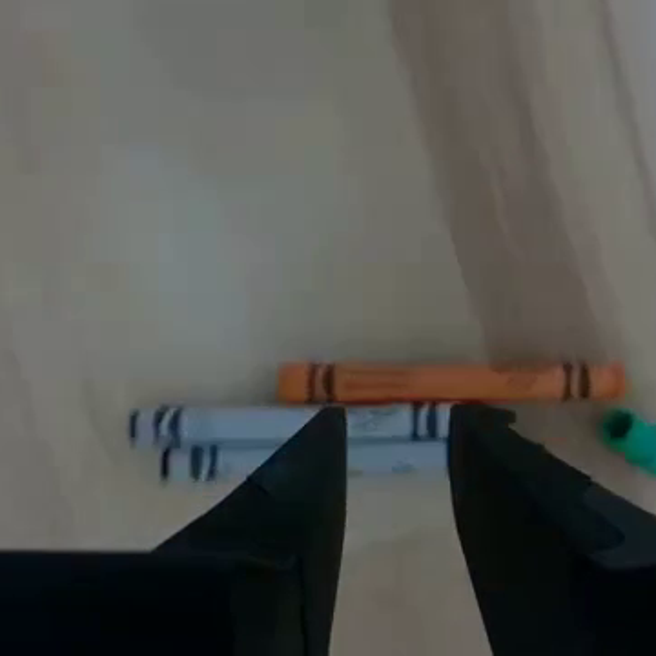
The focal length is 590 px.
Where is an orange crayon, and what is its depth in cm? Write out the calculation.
Location: (347, 383)
Endpoints: (279, 383), (624, 383)
Size in the image = 624 − 279 = 345 px
Real size ≈ 8.3 cm
Depth = focal length × real size / size in the image = 590 × 8.3 / 345 = 14.2 cm
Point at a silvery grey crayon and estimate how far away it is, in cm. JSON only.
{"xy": [412, 421], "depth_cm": 14.1}
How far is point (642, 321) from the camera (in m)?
0.144
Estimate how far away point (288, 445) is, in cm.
8.7
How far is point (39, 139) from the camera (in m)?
0.140
